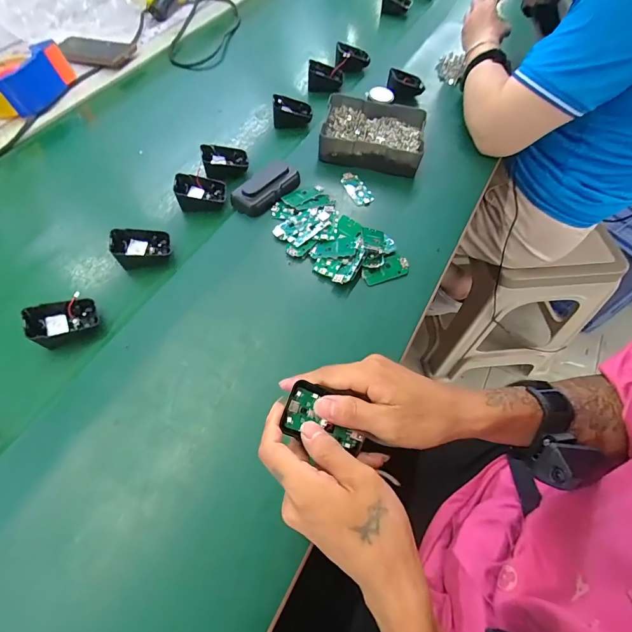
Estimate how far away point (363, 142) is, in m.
0.567
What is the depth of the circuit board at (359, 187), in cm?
55.9
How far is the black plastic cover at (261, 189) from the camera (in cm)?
52.4
